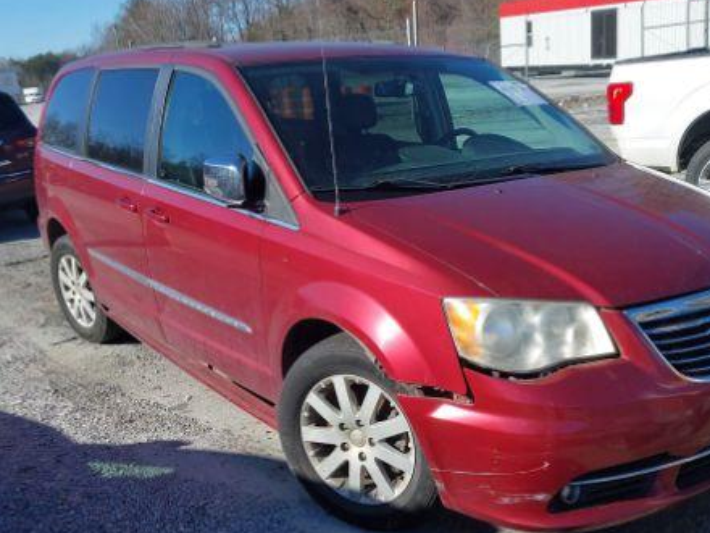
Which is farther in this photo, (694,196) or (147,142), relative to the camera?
(147,142)

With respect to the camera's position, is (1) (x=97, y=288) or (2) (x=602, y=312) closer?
(2) (x=602, y=312)

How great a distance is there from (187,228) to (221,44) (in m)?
1.17

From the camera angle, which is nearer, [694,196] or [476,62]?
[694,196]

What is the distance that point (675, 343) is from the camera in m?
2.59

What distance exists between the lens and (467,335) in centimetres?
259

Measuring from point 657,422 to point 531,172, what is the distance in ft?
4.77

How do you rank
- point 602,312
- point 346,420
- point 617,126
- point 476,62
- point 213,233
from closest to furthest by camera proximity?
point 602,312
point 346,420
point 213,233
point 476,62
point 617,126

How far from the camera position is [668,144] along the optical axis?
7.17 metres

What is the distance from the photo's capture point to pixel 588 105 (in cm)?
2054

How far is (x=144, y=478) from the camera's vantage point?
374 centimetres

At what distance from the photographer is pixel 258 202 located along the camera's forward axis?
3390mm

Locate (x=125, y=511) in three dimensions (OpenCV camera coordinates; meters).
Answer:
(-0.94, 1.01, 3.46)

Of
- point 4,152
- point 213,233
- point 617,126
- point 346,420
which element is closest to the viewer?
point 346,420

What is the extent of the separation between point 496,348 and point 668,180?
1.69 metres

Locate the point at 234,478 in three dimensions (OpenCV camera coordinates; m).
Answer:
(-0.53, 0.93, 3.66)

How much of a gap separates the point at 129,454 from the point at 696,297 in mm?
2688

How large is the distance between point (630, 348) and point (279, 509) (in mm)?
1619

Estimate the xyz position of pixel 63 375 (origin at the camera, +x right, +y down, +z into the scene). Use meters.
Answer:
(-1.76, 0.66, 5.14)

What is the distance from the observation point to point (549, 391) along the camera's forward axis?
249 cm

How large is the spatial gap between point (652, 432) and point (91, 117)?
3.82 m

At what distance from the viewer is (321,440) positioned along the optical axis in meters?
3.20

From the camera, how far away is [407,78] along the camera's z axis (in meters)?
4.07
